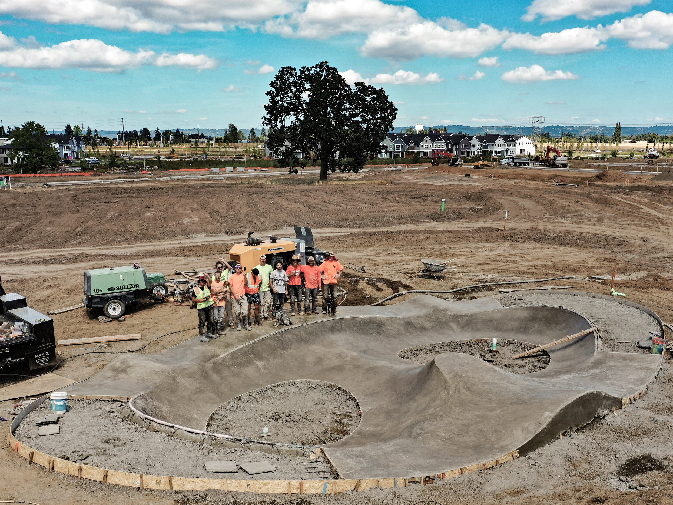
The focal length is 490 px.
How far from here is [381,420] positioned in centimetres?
1131

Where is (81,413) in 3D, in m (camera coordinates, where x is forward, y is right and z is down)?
(10.23, -5.28, 3.34)

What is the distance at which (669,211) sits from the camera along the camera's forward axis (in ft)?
128

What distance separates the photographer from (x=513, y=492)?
311 inches

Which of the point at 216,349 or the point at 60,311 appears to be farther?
the point at 60,311

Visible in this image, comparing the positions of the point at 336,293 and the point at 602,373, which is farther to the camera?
the point at 336,293

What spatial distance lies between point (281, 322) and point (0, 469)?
8.14 metres

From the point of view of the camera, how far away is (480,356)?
15022 mm

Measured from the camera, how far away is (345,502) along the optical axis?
7.62 meters

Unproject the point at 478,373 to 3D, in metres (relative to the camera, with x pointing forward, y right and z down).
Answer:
(11.31, 3.25, 2.77)

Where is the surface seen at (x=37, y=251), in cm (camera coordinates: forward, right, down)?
(2761, -1672, -5)

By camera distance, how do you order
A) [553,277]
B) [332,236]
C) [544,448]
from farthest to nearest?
[332,236] → [553,277] → [544,448]

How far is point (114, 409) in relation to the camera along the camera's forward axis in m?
10.4

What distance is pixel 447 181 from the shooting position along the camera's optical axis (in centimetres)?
5914

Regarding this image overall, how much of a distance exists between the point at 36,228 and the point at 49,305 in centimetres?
1601

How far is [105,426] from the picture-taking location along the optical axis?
9662 millimetres

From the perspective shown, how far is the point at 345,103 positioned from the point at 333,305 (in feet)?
146

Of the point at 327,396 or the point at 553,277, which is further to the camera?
the point at 553,277

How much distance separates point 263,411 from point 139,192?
40.1 metres

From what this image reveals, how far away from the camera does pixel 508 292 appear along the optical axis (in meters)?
20.0

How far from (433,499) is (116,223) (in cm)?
3136

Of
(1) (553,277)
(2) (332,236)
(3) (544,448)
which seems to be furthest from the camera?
(2) (332,236)

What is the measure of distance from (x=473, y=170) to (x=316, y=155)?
27.2 metres
